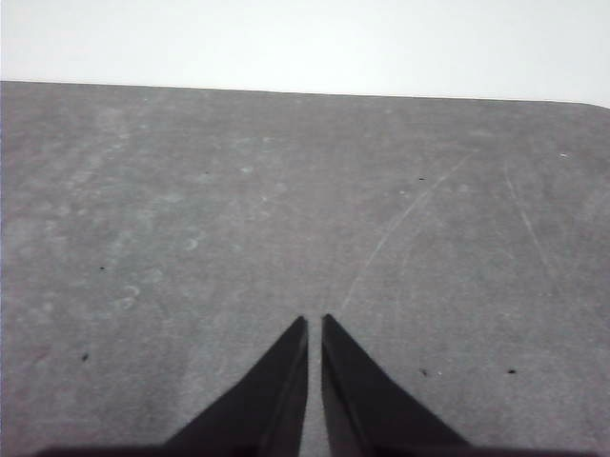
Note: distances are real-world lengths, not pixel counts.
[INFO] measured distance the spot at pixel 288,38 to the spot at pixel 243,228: 391 mm
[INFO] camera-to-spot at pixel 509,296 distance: 313 mm
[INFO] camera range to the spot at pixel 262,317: 285 mm
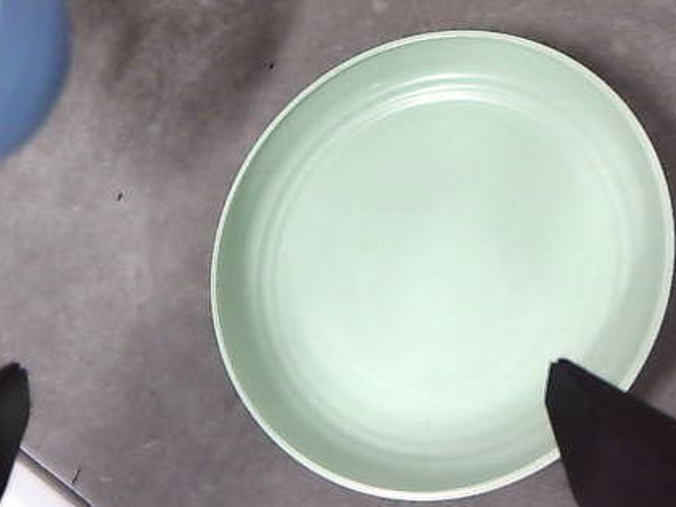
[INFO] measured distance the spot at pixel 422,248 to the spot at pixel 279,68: 145 mm
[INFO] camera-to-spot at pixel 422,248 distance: 328 mm
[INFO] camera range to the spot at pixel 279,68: 403 mm
